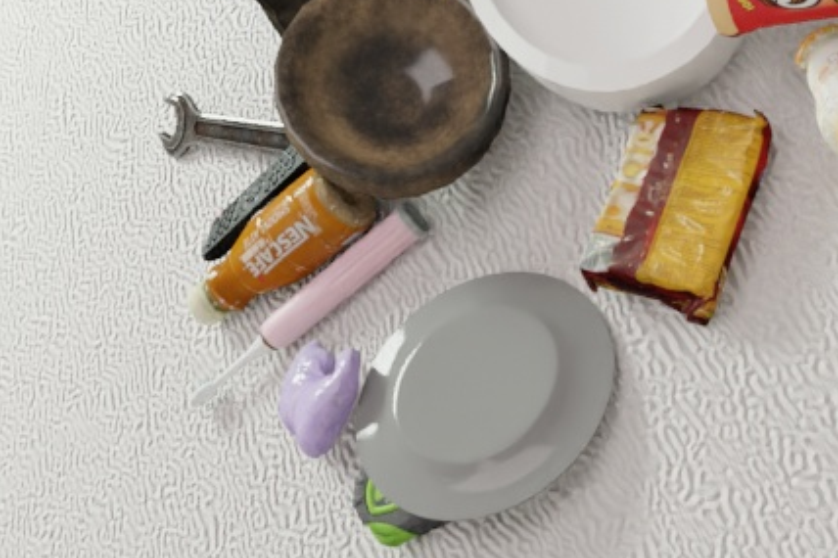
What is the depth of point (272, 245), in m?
1.267
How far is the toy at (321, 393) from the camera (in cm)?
120.5
